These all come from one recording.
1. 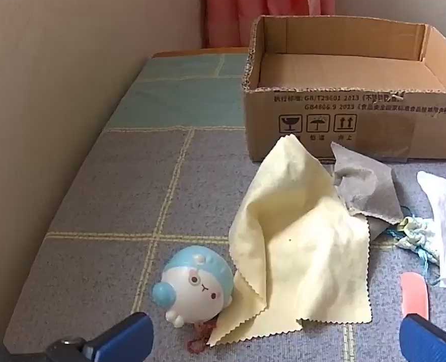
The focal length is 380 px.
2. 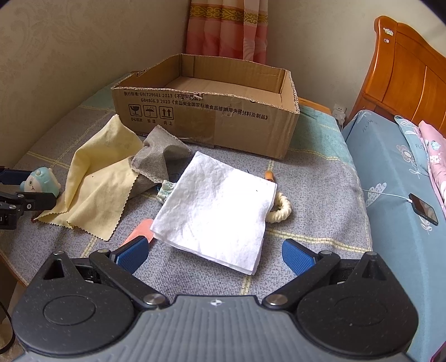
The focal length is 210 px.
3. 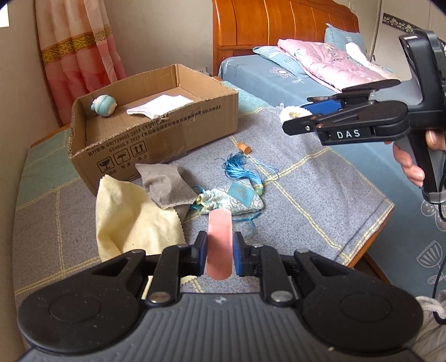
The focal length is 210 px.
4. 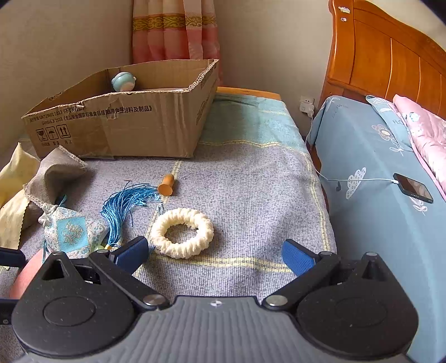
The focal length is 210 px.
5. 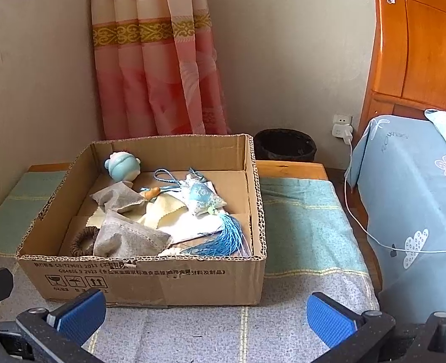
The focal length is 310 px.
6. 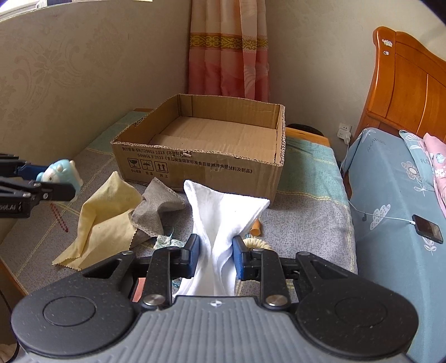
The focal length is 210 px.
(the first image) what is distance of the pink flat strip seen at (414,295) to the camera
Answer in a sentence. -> The pink flat strip seen at (414,295) lies at roughly 9.0 inches from the camera.
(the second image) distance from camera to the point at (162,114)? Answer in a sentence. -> The estimated depth of the point at (162,114) from the camera is 10.1 inches.
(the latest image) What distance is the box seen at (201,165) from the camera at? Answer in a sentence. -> The distance between the lens and the box seen at (201,165) is 10.7 inches.
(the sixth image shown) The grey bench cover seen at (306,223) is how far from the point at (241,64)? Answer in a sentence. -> In the real scene, the point at (241,64) and the grey bench cover seen at (306,223) are separated by 29.4 inches, point to point.
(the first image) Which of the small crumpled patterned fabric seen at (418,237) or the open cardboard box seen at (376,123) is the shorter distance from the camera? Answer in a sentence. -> Comparing the small crumpled patterned fabric seen at (418,237) and the open cardboard box seen at (376,123), the smaller distance from the camera belongs to the small crumpled patterned fabric.
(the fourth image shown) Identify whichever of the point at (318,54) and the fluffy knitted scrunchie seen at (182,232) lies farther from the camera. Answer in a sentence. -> Given the point at (318,54) and the fluffy knitted scrunchie seen at (182,232), the farther one from the lens is the point at (318,54).
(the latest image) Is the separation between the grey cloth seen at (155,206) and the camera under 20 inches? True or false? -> True
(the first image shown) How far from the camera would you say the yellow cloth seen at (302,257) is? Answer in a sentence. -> The camera is separated from the yellow cloth seen at (302,257) by 10.0 inches.
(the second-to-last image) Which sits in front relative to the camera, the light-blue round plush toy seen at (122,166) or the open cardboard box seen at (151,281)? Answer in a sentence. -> Of the two, the light-blue round plush toy seen at (122,166) and the open cardboard box seen at (151,281), the one nearest the camera is the open cardboard box.
